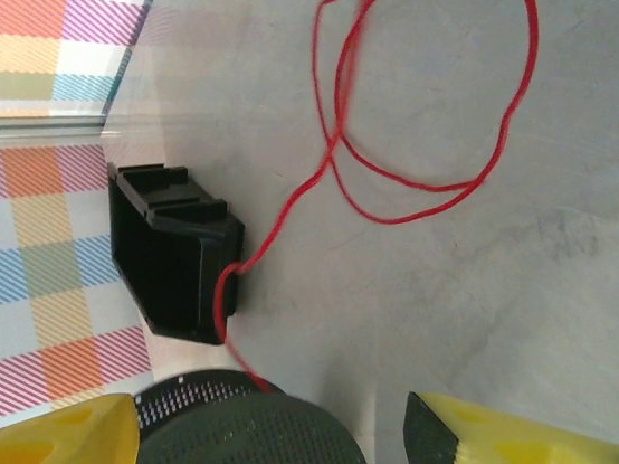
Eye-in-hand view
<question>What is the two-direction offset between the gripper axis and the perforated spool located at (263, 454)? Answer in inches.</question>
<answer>left: 0 inches and down: 6 inches</answer>
